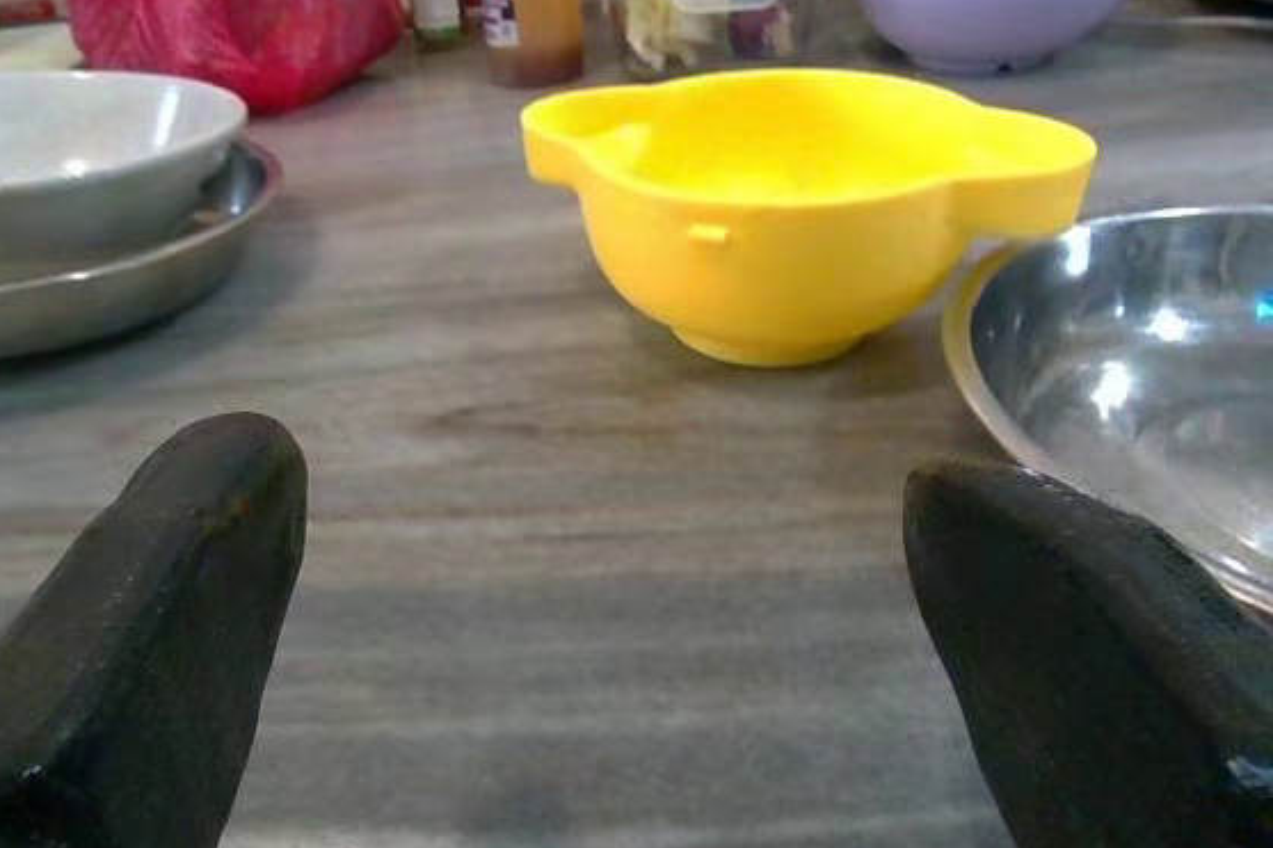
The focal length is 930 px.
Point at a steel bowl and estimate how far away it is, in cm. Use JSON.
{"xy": [1107, 346], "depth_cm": 21.9}
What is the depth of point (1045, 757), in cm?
7.5
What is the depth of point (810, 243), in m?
0.20
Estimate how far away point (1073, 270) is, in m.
0.22
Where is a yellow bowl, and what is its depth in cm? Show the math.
Pixel: (778, 211)
Edges: (588, 232), (1082, 194)
Apparent span = √((1082 - 588)² + (232 - 194)²) = 495 px
Actual span ≈ 11.2 cm
Distance = focal length × actual span / apparent span = 930 × 11.2 / 495 = 21.0 cm
